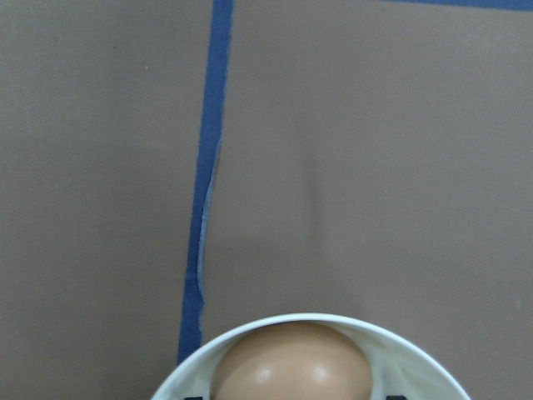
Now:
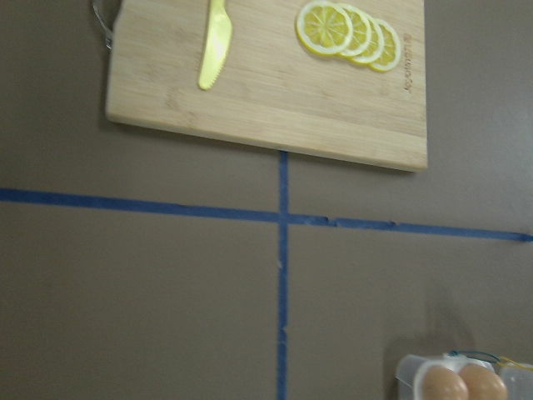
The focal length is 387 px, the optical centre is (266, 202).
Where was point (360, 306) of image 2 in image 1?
out of view
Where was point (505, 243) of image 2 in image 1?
out of view
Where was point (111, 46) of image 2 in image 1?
out of view
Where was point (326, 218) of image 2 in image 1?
out of view
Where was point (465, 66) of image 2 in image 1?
out of view
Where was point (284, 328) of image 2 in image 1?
out of view
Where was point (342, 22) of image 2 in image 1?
out of view
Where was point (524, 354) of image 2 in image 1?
out of view
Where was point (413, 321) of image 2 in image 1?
out of view
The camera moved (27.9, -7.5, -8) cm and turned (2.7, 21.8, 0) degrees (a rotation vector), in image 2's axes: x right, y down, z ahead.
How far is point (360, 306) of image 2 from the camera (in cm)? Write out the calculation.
In image 1: out of view, so can't triangulate
Depth by eye ≈ 40.4 cm
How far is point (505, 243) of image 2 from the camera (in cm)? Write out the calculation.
In image 1: out of view, so can't triangulate
Depth by eye ≈ 48.8 cm
